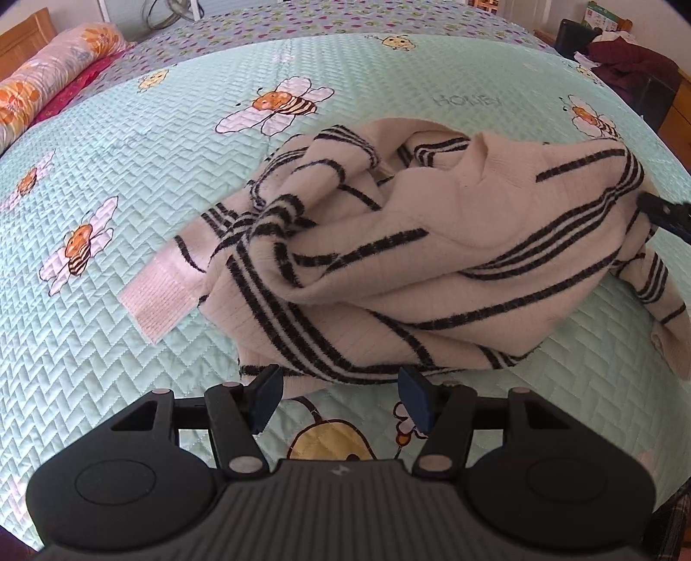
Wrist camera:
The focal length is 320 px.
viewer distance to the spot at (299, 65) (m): 0.48
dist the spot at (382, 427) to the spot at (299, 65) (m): 0.59
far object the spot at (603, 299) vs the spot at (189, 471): spot at (603, 299)
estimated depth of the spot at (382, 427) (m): 0.20
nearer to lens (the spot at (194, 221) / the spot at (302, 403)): spot at (302, 403)
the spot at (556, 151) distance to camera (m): 0.20
